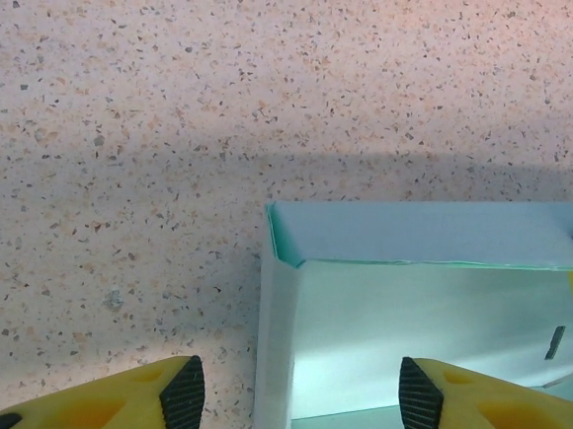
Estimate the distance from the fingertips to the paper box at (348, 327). 0.071 m away.
